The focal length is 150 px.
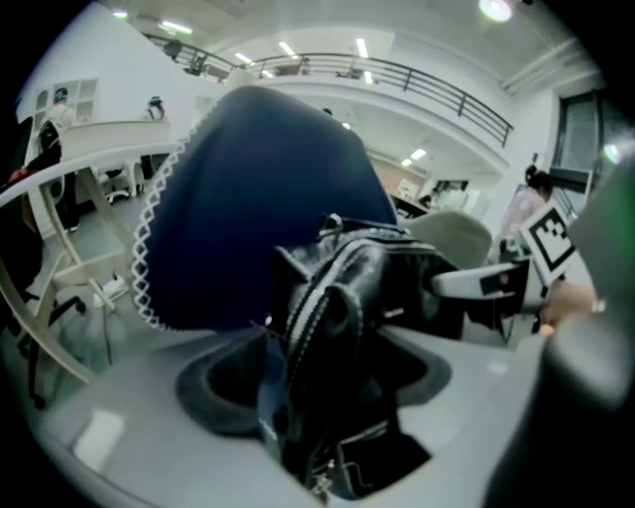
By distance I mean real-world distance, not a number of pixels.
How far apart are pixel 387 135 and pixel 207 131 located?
486.9 centimetres

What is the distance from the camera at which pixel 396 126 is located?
268.4cm

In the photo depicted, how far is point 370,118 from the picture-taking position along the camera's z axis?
278.5 cm

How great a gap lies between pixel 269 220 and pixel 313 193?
73mm

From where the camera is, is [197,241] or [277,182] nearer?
[197,241]

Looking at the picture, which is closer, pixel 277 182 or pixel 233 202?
pixel 233 202

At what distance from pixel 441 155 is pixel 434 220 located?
4.531 m

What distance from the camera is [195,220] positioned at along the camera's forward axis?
103 millimetres

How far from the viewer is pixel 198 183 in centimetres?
9.8

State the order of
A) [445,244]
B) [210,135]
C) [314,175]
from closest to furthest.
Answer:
[210,135], [314,175], [445,244]

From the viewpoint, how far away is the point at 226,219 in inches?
4.97

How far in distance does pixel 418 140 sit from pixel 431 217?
4213 millimetres

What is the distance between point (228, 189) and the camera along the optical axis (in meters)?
0.121

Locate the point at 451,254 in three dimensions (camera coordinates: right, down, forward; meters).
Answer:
(0.485, 0.003, 0.435)

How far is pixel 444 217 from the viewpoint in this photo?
40.5 cm

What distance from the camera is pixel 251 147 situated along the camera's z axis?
126mm

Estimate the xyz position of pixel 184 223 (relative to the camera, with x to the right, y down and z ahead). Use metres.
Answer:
(-0.106, -0.024, 0.093)

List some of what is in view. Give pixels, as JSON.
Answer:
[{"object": "bag", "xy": [342, 338]}]
